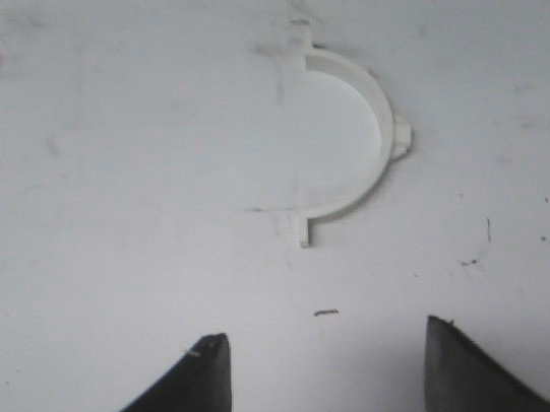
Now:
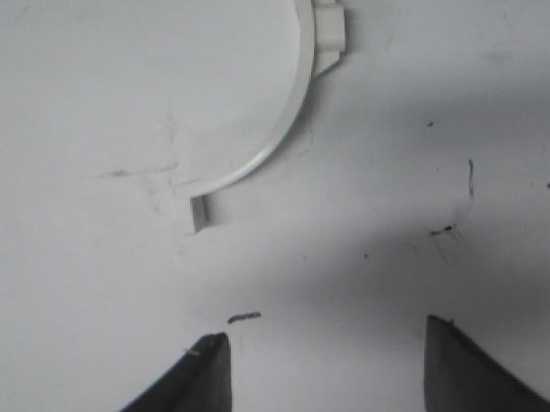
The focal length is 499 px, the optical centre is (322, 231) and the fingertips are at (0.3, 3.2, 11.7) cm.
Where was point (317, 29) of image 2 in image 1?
[395, 133]
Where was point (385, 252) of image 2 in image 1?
[429, 274]
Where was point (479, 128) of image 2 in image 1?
[493, 199]
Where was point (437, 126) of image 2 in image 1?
[466, 196]
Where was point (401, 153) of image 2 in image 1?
[441, 211]
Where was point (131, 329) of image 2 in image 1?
[246, 314]
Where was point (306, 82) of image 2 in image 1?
[385, 161]
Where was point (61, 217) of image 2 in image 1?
[212, 234]
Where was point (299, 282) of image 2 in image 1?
[367, 291]
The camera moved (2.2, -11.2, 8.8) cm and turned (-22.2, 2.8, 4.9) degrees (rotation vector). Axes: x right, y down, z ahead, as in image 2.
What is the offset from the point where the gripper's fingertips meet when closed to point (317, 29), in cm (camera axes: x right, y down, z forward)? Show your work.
Same point in image 1: (395, 133)
Lens distortion: small
Corrected for the turn = (395, 133) rotated by (22.2, -2.8, -4.9) degrees = (361, -102)
Disparity in y = -102 − 29 = -131 px
Pixels from centre = -102 − 231 = -333 px
Depth = (focal length × move down − pixels from centre × move ahead) / disparity = (499 × (-11.2) − (-333) × 8.8) / (-131) = (-5588.8 − (-2930.4)) / (-131) = -2658.4 / (-131) = 20.3 cm
Right of the camera = (x − centre x) × depth / focal length = (317 − 322) × 20.3 / 499 = -0.2 cm
Down from the camera = (y − centre y) × depth / focal length = (29 − 231) × 20.3 / 499 = -8.2 cm
From the fingertips = (right, down, depth) − fingertips = (-0.2, -8.2, 20.3) − (0.3, 3.2, 11.7) = (-0.5, -11.4, 8.6) cm
Between the fingers? no
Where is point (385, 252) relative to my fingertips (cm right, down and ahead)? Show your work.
Same point in image 1: (429, 274)
Lens distortion: small
Corrected for the turn = (429, 274) rotated by (22.2, -2.8, -4.9) degrees = (403, 68)
Disparity in y = 68 − 252 = -184 px
Pixels from centre = 68 − 231 = -163 px
Depth = (focal length × move down − pixels from centre × move ahead) / disparity = (499 × (-11.2) − (-163) × 8.8) / (-184) = (-5588.8 − (-1434.4)) / (-184) = -4154.4 / (-184) = 22.6 cm
Right of the camera = (x − centre x) × depth / focal length = (385 − 322) × 22.6 / 499 = 2.9 cm
Down from the camera = (y − centre y) × depth / focal length = (252 − 231) × 22.6 / 499 = 1.0 cm
From the fingertips = (right, down, depth) − fingertips = (2.9, 1.0, 22.6) − (0.3, 3.2, 11.7) = (2.6, -2.2, 10.9) cm
Between the fingers? no
